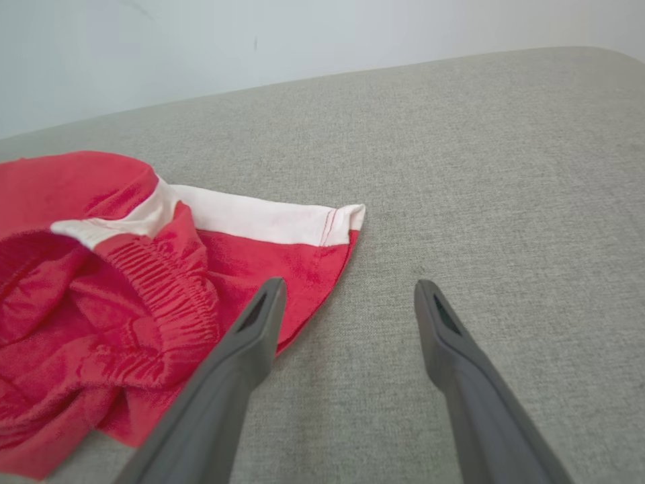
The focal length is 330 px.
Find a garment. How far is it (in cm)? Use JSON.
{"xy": [64, 273], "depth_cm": 13.8}
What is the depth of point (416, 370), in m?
0.13
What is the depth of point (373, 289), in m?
0.16
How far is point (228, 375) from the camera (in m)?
0.07
